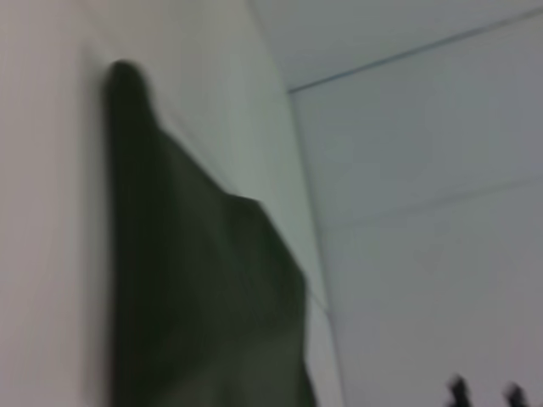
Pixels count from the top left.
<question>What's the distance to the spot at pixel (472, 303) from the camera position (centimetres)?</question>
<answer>91.7</answer>
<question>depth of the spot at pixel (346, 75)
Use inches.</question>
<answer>49.0</answer>
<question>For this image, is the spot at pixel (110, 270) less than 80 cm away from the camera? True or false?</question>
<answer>True.</answer>
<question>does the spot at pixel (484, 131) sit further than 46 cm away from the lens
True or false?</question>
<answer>True.</answer>
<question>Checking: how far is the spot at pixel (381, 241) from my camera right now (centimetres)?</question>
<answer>103.0</answer>
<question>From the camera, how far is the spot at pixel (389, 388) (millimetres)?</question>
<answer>898</answer>
